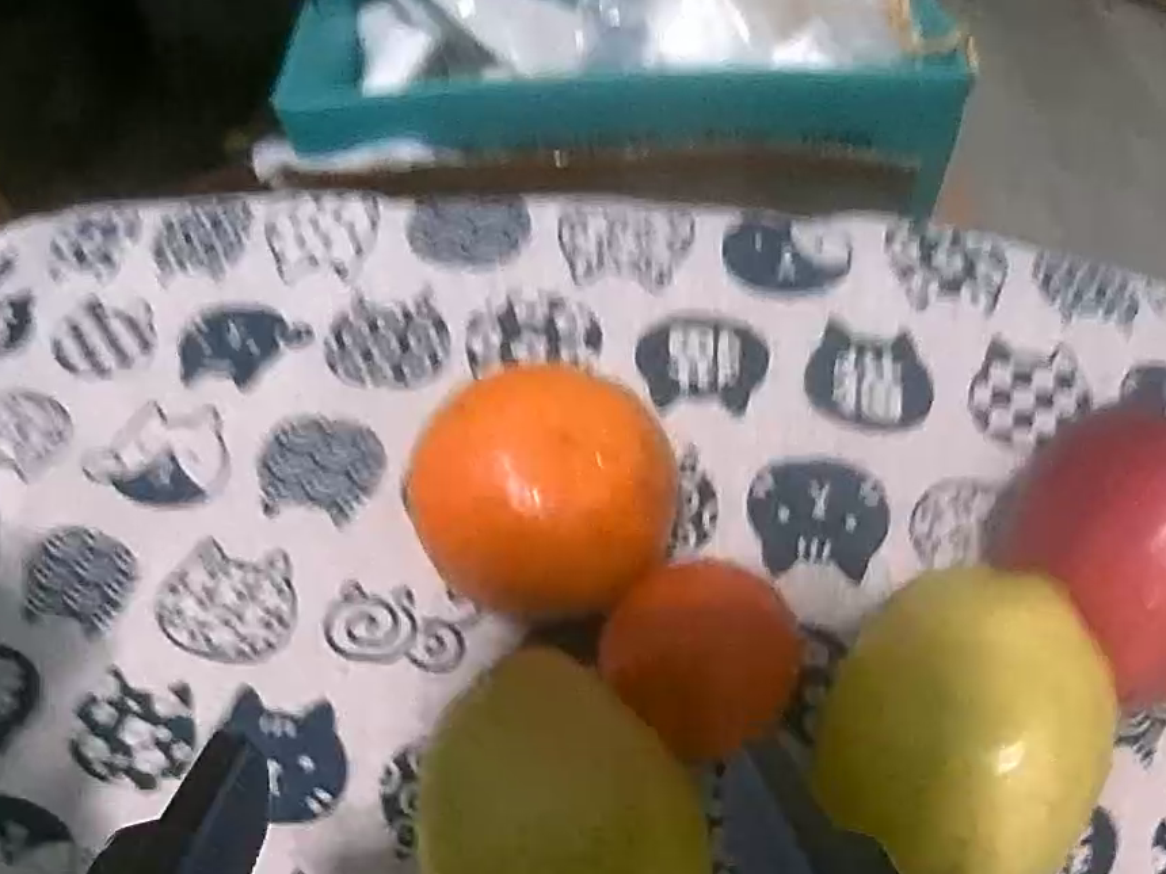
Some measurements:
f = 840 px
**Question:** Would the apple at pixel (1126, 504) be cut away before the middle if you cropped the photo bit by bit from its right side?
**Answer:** Yes

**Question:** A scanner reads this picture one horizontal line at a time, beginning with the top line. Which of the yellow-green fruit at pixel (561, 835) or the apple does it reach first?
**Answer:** The apple

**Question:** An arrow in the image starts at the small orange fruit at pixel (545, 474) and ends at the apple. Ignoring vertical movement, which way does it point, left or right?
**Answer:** Right

